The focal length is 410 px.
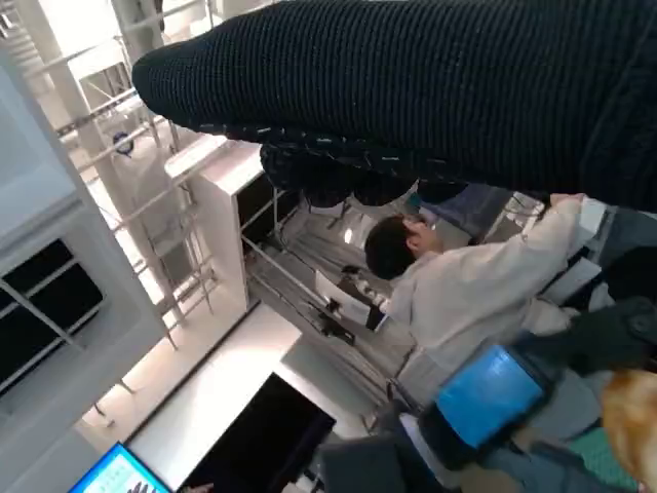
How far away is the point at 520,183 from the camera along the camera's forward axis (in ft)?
0.20

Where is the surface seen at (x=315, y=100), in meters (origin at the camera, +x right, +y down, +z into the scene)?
(-0.002, -0.024, 0.067)

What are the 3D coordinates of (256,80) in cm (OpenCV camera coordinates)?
(-1.2, -2.8, 7.1)

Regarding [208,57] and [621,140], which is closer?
[621,140]

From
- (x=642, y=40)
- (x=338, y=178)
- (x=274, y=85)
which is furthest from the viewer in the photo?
(x=338, y=178)

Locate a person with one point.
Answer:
[462,289]

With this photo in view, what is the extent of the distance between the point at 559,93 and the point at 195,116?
6.3 centimetres

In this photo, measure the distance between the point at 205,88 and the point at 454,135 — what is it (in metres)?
0.05

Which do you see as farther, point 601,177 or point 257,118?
point 257,118

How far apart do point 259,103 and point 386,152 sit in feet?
0.08

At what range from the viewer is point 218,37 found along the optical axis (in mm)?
74

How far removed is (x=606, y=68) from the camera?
0.163 ft

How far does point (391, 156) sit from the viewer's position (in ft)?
0.22

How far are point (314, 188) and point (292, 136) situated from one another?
0.03 m

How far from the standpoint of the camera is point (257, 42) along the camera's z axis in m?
0.07

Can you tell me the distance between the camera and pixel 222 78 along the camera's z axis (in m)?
0.07

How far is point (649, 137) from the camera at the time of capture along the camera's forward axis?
0.05 metres

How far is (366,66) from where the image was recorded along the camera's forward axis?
0.06m
